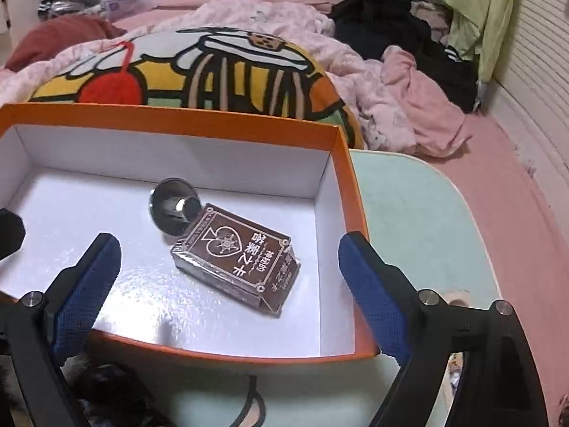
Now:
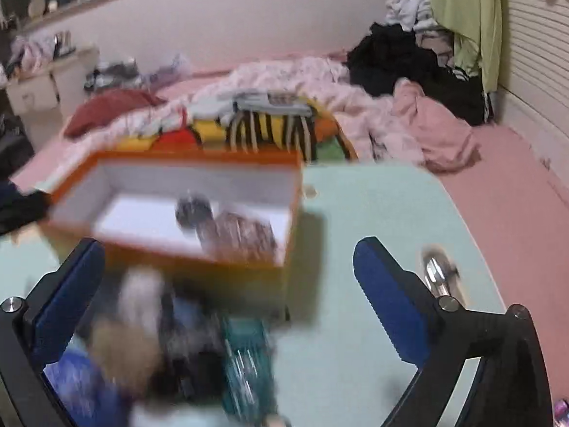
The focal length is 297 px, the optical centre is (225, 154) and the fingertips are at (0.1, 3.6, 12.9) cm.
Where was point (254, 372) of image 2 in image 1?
out of view
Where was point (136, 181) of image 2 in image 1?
[60, 150]
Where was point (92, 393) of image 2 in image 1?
out of view
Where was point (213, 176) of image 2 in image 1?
[164, 150]
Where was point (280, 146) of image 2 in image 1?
[261, 108]
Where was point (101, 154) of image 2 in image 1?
[14, 106]
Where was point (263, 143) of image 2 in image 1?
[237, 101]
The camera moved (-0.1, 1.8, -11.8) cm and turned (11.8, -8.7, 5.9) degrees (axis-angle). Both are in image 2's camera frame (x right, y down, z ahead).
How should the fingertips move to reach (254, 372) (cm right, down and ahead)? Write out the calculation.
Match in image 1: out of view, so can't triangulate
Depth ≈ 14.9 cm
Right of the camera ≈ 1.8 cm
Down from the camera ≈ 13.7 cm
From the fingertips = (right, down, depth) - fingertips = (1.8, 13.7, 14.9) - (0.1, 3.6, 12.9) = (1.7, 10.1, 2.0) cm
Between the fingers? no
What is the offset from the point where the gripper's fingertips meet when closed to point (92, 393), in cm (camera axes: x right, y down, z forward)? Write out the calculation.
Match in image 1: out of view, so can't triangulate
Depth ≈ 13.2 cm
Right of the camera ≈ -8.7 cm
Down from the camera ≈ 15.7 cm
From the fingertips = (right, down, depth) - fingertips = (-8.7, 15.7, 13.2) - (0.1, 3.6, 12.9) = (-8.8, 12.1, 0.3) cm
Between the fingers? no
